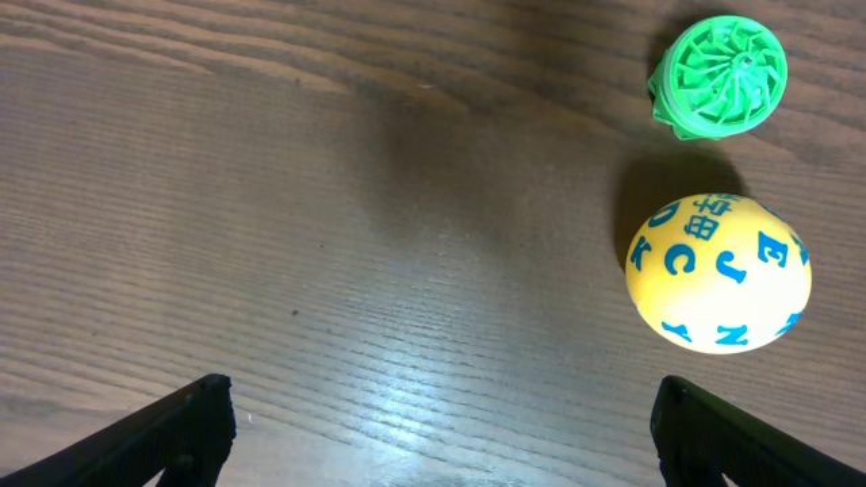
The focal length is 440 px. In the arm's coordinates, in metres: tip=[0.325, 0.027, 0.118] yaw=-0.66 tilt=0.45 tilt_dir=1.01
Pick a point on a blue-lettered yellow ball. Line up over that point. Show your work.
Blue-lettered yellow ball: pixel (717, 259)
Where the gripper would land: (445, 308)
Offset right in the picture ≈ 0.099 m
Offset up in the picture ≈ 0.029 m
Picture right, in the arm's axes = (cos(yaw), sin(yaw)) = (cos(-0.66), sin(-0.66)) = (0.790, -0.613)
Picture up, in the arm's axes = (-sin(yaw), cos(yaw)) = (0.613, 0.790)
Move = offset right × picture right + offset up × picture up = 0.099 × (0.790, -0.613) + 0.029 × (0.613, 0.790) = (0.096, -0.038) m
New position = tip + move = (0.325, 0.027) + (0.096, -0.038) = (0.421, -0.011) m
Length of the move = √(0.096² + (-0.038)²) = 0.103 m
Lined up to begin with (within 0.02 m)? 0.103 ≥ 0.02, so no
